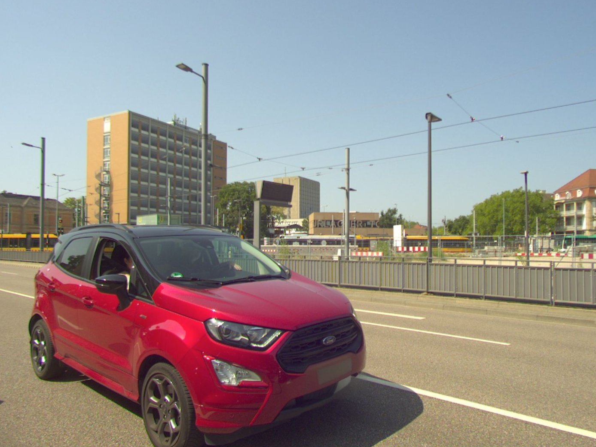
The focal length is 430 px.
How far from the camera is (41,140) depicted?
3173 centimetres

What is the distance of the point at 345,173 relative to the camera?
2562 centimetres

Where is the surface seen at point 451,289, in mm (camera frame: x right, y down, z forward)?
(3809, 1597, 10557)

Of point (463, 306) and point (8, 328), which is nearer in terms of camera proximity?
point (8, 328)

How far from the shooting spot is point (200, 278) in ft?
15.0

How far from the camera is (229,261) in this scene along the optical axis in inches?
171

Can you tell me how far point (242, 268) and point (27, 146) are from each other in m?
33.0

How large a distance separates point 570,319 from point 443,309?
101 inches

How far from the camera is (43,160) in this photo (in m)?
31.7

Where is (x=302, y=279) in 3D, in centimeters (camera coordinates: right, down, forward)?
(4, 50, 392)

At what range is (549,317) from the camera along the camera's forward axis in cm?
859

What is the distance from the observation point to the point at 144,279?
14.0 ft

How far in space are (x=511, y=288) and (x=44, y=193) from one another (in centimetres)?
3223

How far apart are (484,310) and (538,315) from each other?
108 centimetres

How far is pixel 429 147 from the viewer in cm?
1119

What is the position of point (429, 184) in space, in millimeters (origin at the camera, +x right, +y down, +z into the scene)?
(3420, -991, 11146)

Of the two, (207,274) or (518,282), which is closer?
(207,274)

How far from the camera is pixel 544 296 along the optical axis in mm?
9154

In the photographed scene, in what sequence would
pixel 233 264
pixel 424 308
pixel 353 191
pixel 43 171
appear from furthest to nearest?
pixel 43 171 → pixel 353 191 → pixel 424 308 → pixel 233 264

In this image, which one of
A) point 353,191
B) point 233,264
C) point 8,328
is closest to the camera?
point 233,264

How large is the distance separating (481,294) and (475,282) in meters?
0.30

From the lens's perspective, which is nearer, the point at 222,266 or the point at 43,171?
the point at 222,266

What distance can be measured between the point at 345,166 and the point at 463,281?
1622cm
